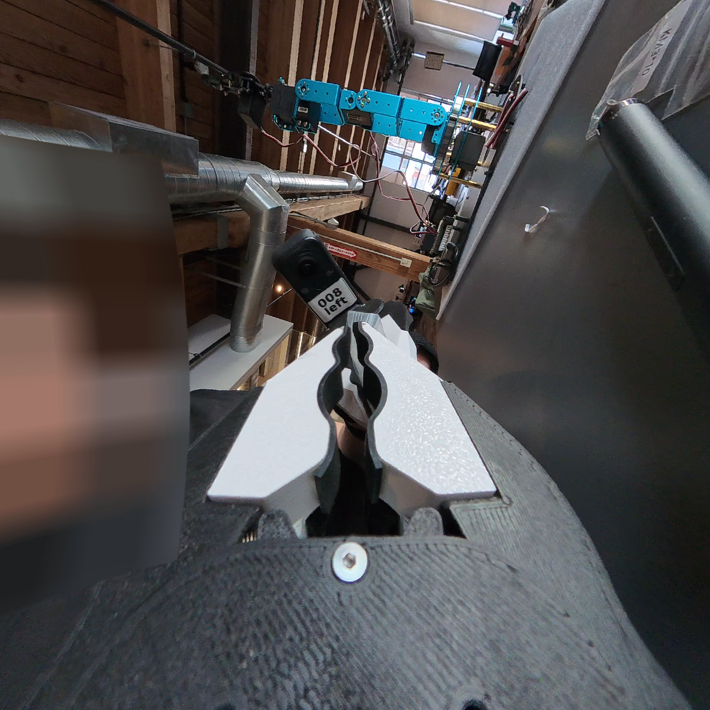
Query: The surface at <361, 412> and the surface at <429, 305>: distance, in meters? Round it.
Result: about 1.60 m
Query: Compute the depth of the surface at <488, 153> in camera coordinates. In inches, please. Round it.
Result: about 17 in
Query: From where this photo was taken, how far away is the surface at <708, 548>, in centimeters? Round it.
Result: about 6 cm
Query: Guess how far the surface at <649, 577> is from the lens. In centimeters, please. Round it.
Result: about 7 cm
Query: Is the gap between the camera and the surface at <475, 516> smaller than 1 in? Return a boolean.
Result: false
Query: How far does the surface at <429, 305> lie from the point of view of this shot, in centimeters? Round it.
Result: about 168 cm
